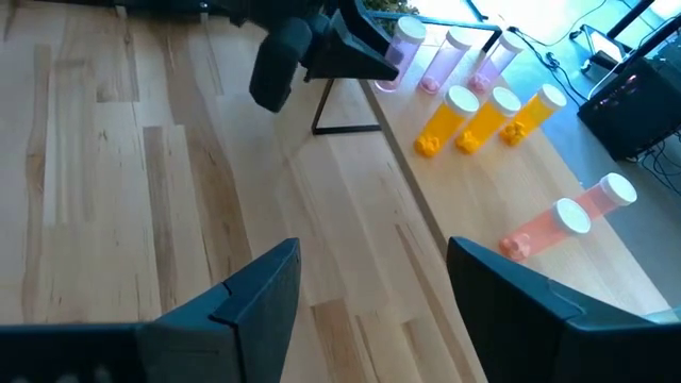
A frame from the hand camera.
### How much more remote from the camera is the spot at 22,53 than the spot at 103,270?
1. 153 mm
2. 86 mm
2

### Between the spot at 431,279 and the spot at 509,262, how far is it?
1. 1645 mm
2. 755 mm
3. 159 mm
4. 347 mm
4

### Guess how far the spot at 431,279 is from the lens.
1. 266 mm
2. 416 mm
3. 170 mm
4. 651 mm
2

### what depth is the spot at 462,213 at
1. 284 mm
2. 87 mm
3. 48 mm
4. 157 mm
1

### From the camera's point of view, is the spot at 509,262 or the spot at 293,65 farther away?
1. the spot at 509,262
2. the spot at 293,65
2

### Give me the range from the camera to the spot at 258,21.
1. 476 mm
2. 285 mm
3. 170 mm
2

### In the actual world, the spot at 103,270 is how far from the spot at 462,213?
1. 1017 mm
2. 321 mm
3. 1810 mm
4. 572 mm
2

